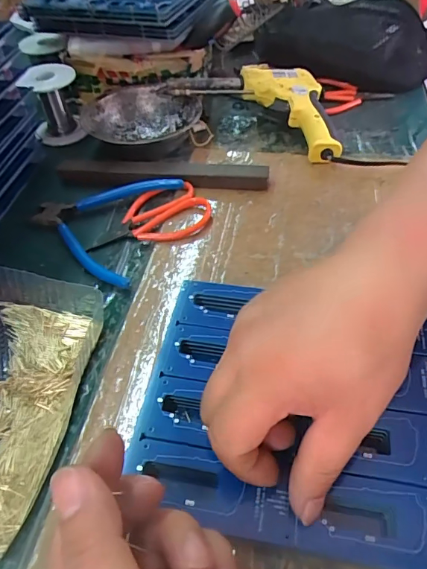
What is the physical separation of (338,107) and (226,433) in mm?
449

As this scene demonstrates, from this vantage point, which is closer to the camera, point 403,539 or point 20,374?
point 403,539

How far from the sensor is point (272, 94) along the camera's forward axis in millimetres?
478

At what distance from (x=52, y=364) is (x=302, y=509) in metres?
0.19

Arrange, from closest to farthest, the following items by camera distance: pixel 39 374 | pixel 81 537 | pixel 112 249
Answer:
pixel 81 537 → pixel 39 374 → pixel 112 249

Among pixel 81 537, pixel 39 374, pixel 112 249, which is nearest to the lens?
pixel 81 537

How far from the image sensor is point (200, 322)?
0.30 meters

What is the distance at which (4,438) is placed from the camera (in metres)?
0.26

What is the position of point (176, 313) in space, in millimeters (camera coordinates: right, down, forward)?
(-27, 21, 303)

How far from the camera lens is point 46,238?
1.283 ft

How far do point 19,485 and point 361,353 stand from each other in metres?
0.20

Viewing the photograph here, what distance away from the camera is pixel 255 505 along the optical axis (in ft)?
0.71

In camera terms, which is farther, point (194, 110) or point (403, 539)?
point (194, 110)

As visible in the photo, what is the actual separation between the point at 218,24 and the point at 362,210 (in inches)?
10.66

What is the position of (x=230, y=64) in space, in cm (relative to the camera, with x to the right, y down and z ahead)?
(2.5, -31.6, 62.0)

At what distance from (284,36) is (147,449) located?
552 millimetres

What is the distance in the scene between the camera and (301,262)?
355 mm

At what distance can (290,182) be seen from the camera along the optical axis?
16.84 inches

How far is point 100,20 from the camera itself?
0.46 meters

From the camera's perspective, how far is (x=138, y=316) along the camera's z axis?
32.7 cm

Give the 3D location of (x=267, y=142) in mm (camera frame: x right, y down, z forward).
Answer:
(60, -157, 475)

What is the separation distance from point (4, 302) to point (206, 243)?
0.551ft
